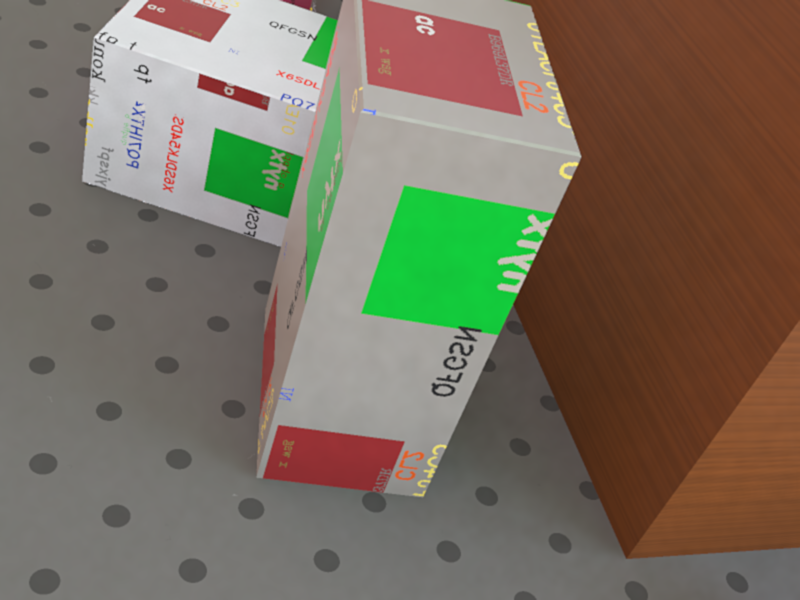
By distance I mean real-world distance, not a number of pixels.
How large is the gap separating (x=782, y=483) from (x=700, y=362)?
2.68 inches

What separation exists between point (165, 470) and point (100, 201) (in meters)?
0.159

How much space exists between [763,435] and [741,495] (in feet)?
0.126

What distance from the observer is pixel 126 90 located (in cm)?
45.1

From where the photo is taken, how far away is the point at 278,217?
0.480m

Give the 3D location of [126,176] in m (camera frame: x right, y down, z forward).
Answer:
(-0.129, -0.058, 0.480)

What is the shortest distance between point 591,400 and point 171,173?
0.218 metres

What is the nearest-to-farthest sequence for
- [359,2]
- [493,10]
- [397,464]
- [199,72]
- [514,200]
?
[514,200] → [359,2] → [493,10] → [397,464] → [199,72]

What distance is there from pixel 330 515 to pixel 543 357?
142mm

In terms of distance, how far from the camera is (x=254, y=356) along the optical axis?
1.424ft

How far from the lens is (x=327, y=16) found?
20.46 inches

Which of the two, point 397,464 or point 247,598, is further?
point 397,464

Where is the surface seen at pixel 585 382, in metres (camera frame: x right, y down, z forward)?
(0.080, 0.036, 0.441)

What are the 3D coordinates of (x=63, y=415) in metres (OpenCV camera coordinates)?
(-0.127, 0.044, 0.385)

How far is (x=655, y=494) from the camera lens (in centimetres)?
39.0

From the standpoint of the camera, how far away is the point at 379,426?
1.217ft

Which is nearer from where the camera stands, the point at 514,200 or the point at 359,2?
the point at 514,200

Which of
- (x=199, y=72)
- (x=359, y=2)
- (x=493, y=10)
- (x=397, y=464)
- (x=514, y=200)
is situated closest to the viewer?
(x=514, y=200)

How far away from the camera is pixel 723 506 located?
1.297 ft

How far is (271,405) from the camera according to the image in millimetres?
376

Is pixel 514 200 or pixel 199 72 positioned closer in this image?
pixel 514 200

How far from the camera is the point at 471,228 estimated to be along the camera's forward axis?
31.1 centimetres
